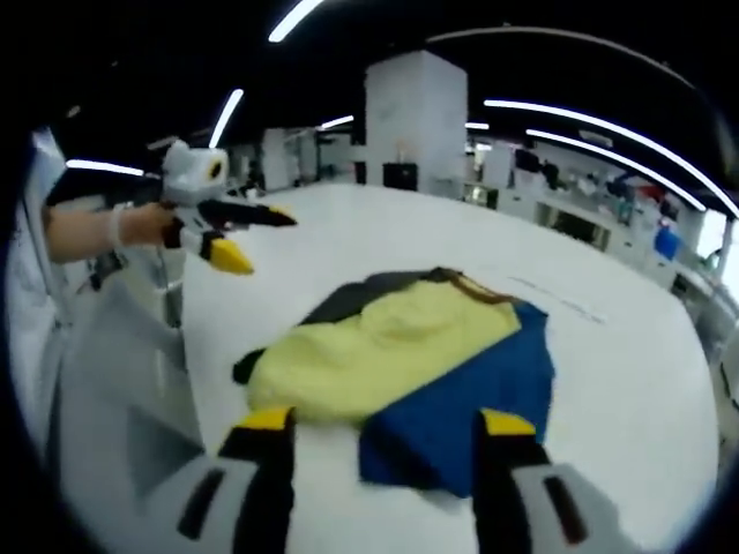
Q1. Which is closest to the camera between the garment located at (x=393, y=346) and the surface at (x=408, y=155)?
[1] the garment located at (x=393, y=346) [2] the surface at (x=408, y=155)
A1. 1

Q2. Which is farther away in this picture, the surface at (x=542, y=283) or the surface at (x=576, y=219)?
[1] the surface at (x=542, y=283) [2] the surface at (x=576, y=219)
A2. 2

Q3. Distance of the surface at (x=219, y=342) from camera < 40 cm?
[1] No [2] Yes
A3. 2

Q4. Which one's nearer, the surface at (x=553, y=271) or the surface at (x=392, y=155)?
[1] the surface at (x=553, y=271) [2] the surface at (x=392, y=155)
A4. 1

Q5. What's the range from the camera to the surface at (x=314, y=382)?
[1] 21.3 cm [2] 43.0 cm [3] 86.9 cm
A5. 1

Q6. Measure the garment located at (x=393, y=346) to the surface at (x=408, y=155), straight line.
[1] 291.6 cm [2] 640.7 cm
A6. 1

